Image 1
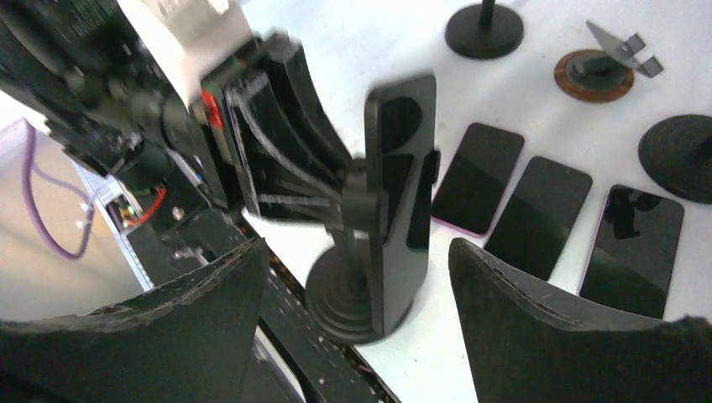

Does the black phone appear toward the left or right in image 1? right
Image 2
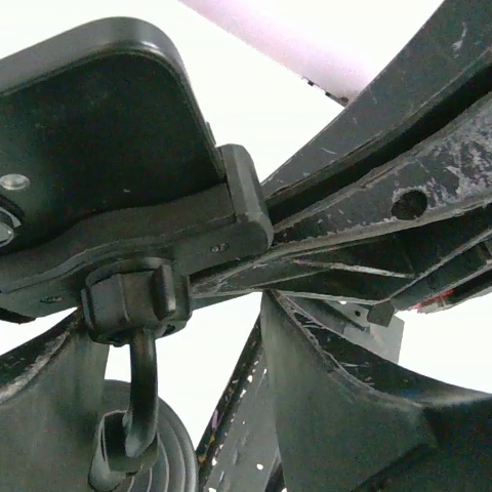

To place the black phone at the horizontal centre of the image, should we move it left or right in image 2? right
